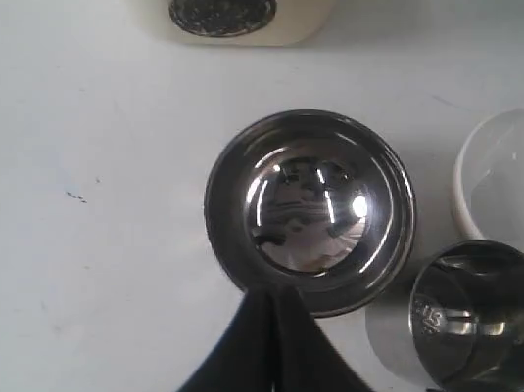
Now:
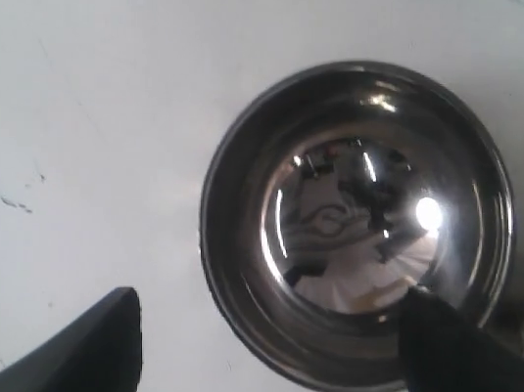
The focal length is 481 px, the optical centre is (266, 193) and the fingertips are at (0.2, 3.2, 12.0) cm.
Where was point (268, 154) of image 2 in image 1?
[257, 162]
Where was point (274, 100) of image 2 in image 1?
[263, 127]
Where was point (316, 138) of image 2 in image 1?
[288, 153]
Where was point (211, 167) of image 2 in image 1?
[217, 162]
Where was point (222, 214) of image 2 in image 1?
[221, 193]
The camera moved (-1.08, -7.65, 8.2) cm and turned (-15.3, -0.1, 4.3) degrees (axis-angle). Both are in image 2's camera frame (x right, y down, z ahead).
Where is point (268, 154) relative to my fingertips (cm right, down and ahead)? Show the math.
Same point in image 1: (257, 162)
Lens distortion: small
Without the rotation = (257, 162) rotated by (15.3, 0.1, -4.3) degrees = (250, 28)
Parallax in y = 28 - 154 = -126 px
Pixels from centre = 28 - 193 = -165 px
Depth = (focal length * move down - pixels from centre * move ahead) / parallax = (481 * (-7.65) - (-165) * 8.2) / (-126) = (-3679.65 - (-1353)) / (-126) = -2326.65 / (-126) = 18.5 cm
Right of the camera = (x - centre x) * depth / focal length = (268 - 266) * 18.5 / 481 = 0.1 cm
Down from the camera = (y - centre y) * depth / focal length = (154 - 193) * 18.5 / 481 = -1.5 cm
Offset = (right, down, depth) - fingertips = (0.1, -1.5, 18.5) - (0.2, 3.2, 12.0) = (-0.1, -4.7, 6.5) cm
Would closing now pinch that exact spot? no
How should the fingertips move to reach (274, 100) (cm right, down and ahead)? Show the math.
Same point in image 1: (263, 127)
Lens distortion: small
Without the rotation = (263, 127) rotated by (15.3, 0.1, -4.3) degrees = (253, -12)
Parallax in y = -12 - 100 = -112 px
Pixels from centre = -12 - 193 = -205 px
Depth = (focal length * move down - pixels from centre * move ahead) / parallax = (481 * (-7.65) - (-205) * 8.2) / (-112) = (-3679.65 - (-1681)) / (-112) = -1998.65 / (-112) = 17.8 cm
Right of the camera = (x - centre x) * depth / focal length = (274 - 266) * 17.8 / 481 = 0.3 cm
Down from the camera = (y - centre y) * depth / focal length = (100 - 193) * 17.8 / 481 = -3.4 cm
Offset = (right, down, depth) - fingertips = (0.3, -3.4, 17.8) - (0.2, 3.2, 12.0) = (0.1, -6.6, 5.8) cm
Would closing now pinch that exact spot? no
